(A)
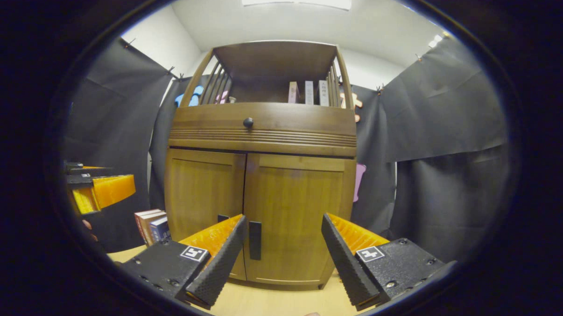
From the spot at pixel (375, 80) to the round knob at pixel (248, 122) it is 1521 mm.
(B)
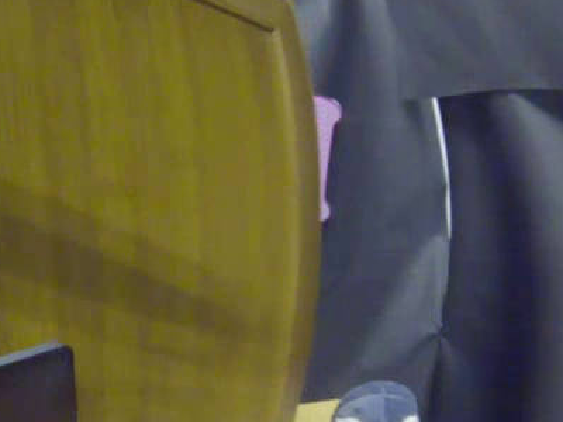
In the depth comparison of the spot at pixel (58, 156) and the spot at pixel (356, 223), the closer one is the spot at pixel (58, 156).
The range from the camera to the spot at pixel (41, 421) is 96 mm.
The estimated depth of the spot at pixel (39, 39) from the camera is 147 mm.
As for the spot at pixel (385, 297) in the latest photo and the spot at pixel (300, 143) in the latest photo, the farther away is the spot at pixel (385, 297) in the latest photo.
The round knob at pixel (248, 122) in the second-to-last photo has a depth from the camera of 354 mm.
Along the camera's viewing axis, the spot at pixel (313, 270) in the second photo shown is 326 mm out.
